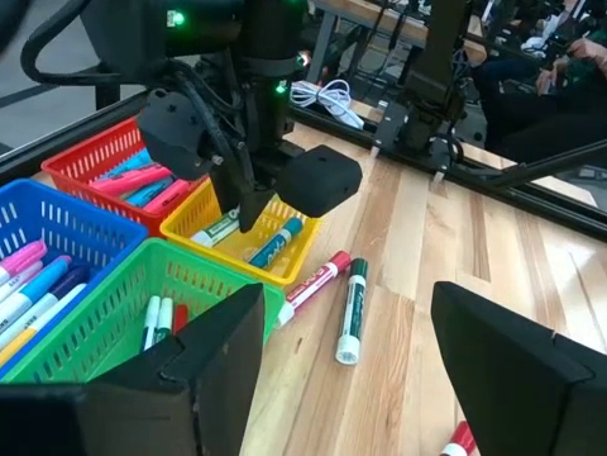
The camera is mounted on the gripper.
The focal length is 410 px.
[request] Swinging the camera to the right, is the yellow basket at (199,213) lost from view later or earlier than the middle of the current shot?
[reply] earlier
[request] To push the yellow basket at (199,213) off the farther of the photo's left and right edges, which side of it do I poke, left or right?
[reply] left
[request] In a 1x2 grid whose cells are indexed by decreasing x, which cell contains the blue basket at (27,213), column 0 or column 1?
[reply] column 1
